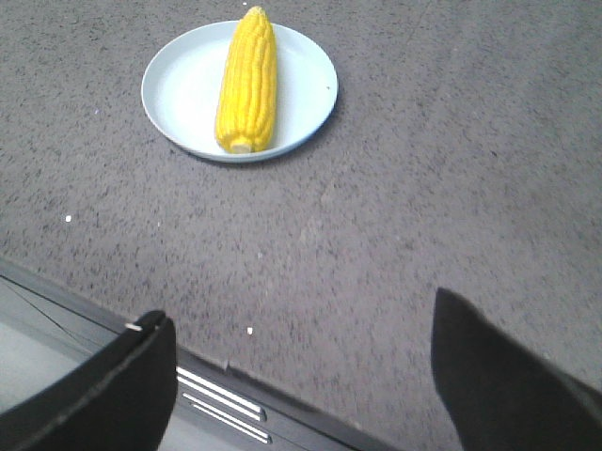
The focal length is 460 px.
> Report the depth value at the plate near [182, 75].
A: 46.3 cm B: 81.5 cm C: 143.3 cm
A
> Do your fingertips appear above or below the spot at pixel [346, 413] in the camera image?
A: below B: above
B
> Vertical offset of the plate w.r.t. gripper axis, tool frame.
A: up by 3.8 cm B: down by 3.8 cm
A
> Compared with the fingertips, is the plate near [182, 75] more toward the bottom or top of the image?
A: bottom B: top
B
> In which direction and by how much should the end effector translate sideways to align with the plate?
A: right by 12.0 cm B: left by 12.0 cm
B
